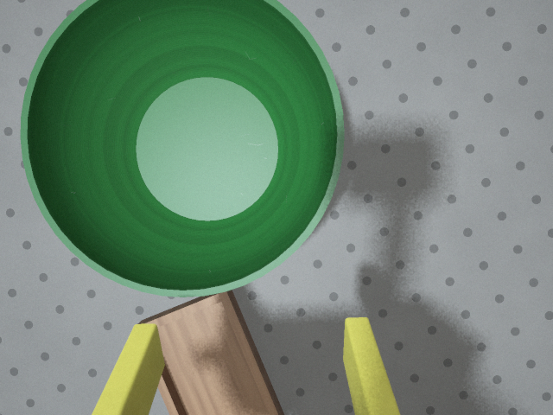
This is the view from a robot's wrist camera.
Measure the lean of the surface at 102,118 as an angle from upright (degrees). 32°
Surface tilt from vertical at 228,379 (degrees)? 90°
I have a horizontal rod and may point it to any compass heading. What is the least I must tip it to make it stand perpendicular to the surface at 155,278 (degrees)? 11°
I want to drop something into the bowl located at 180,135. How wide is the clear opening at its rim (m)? 0.113 metres
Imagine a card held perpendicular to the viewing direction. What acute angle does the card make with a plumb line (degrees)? 87°
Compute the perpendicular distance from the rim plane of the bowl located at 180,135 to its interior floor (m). 0.047 metres
